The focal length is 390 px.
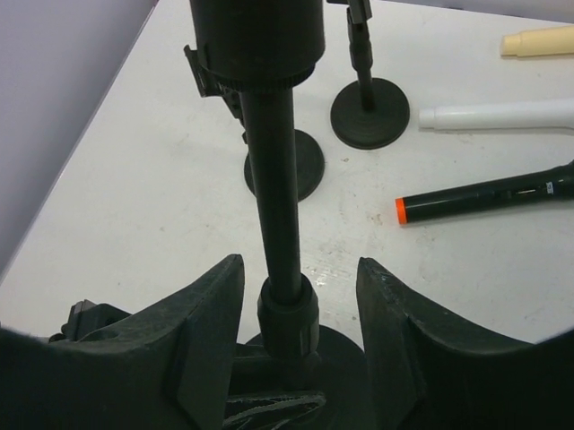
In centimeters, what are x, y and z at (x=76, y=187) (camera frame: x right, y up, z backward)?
(-34.2, 4.5, -64.9)

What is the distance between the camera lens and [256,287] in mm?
514

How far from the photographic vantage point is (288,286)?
13.9 centimetres

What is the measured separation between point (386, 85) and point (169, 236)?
14.88 inches

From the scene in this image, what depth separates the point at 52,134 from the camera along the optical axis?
68.5 cm

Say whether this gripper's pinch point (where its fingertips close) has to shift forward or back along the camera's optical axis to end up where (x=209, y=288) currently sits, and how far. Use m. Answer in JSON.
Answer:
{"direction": "back", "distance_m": 0.043}

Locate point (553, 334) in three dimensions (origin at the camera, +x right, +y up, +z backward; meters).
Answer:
(0.291, -0.130, -0.405)

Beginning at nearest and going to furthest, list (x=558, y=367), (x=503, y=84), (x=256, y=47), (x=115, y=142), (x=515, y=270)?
(x=558, y=367), (x=256, y=47), (x=515, y=270), (x=503, y=84), (x=115, y=142)

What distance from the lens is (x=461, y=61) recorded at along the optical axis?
538 mm

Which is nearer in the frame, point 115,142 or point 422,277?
point 422,277

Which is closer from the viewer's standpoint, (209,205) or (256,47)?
(256,47)

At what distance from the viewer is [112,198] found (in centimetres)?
62.2

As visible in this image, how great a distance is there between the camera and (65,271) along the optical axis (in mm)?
603

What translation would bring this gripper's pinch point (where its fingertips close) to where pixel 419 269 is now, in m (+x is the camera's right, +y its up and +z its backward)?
(0.157, -0.048, -0.317)

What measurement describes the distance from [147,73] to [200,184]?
252 mm

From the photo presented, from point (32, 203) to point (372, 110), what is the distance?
1.939 ft

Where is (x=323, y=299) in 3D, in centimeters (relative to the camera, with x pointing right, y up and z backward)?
(4.6, -10.6, -48.6)

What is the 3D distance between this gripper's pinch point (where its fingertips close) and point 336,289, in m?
0.349

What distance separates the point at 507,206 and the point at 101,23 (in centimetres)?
72.9

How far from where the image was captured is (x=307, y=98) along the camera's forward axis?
58.7 cm

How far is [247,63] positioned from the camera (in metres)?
0.083

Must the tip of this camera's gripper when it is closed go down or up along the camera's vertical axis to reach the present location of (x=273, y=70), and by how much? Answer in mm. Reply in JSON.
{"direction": "up", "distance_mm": 49}

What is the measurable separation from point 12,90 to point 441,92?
2.095 feet

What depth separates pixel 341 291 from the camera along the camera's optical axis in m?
0.483

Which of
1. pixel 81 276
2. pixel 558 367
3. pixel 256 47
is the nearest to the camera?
pixel 558 367

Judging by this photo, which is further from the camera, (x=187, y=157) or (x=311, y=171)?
(x=187, y=157)

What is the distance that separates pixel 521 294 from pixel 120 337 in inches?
18.39
